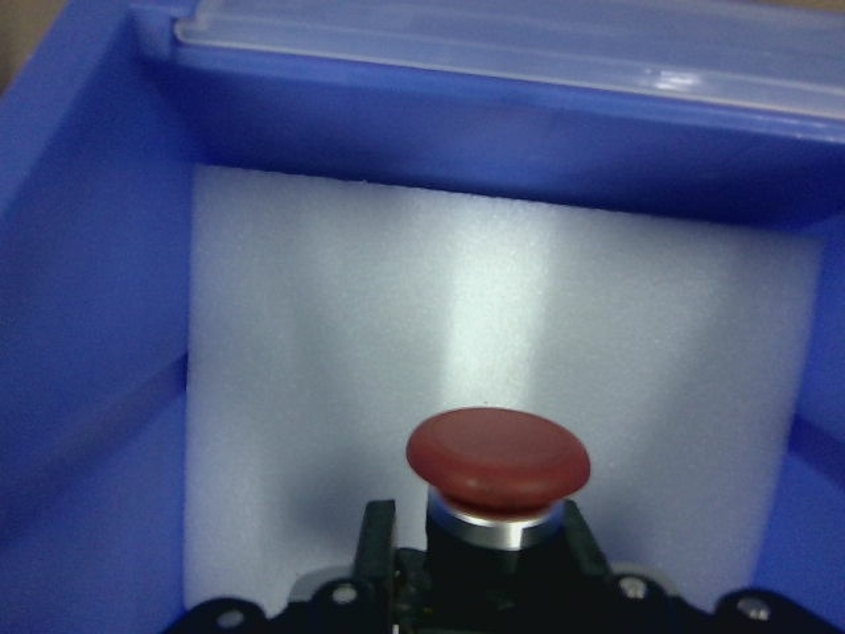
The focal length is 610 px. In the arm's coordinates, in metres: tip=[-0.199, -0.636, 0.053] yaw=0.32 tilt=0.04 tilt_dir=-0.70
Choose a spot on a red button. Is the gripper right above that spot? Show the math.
Red button: pixel (497, 461)
Where the gripper would land: (470, 538)
Offset right in the image ≈ 0.003 m
Offset up in the image ≈ 0.029 m
Image right, in the arm's axes = (cos(yaw), sin(yaw)) = (cos(0.32), sin(0.32)) = (0.949, 0.315)
Image up, in the arm's axes = (-sin(yaw), cos(yaw)) = (-0.315, 0.949)
Move = offset right * image right + offset up * image up = 0.003 * (0.949, 0.315) + 0.029 * (-0.315, 0.949) = (-0.006, 0.028) m
Target = tip + move = (-0.199, -0.636) + (-0.006, 0.028) = (-0.205, -0.608) m
Length of the move = sqrt((-0.006)^2 + 0.028^2) = 0.029 m
Lined up (within 0.02 m)? 0.029 >= 0.02, so no
